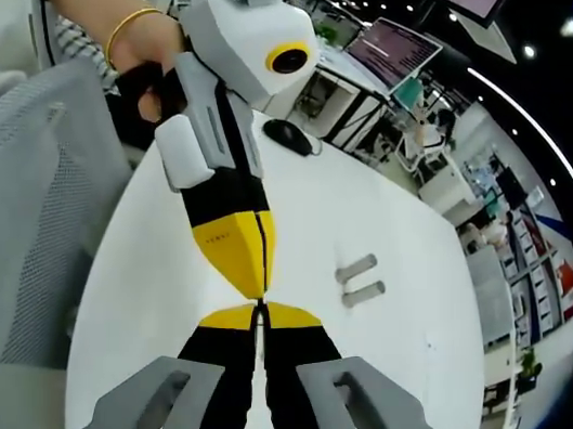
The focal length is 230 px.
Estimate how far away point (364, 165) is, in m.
0.58
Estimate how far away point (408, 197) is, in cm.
62.1
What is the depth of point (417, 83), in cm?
125.2
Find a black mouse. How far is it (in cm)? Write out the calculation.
Position in the image: (284, 132)
Opposite edges: (265, 123), (311, 146)
Size in the image = √((311 - 265)² + (146 - 123)²) = 51 px
Real size ≈ 10.3 cm
Distance from the camera = focal length × real size / size in the image = 230 × 10.3 / 51 = 46.5 cm
